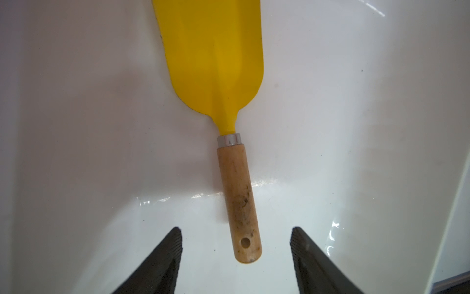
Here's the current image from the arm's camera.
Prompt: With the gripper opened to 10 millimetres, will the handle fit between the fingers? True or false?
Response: false

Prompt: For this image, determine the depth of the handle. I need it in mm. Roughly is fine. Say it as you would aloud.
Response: one hundred nineteen millimetres

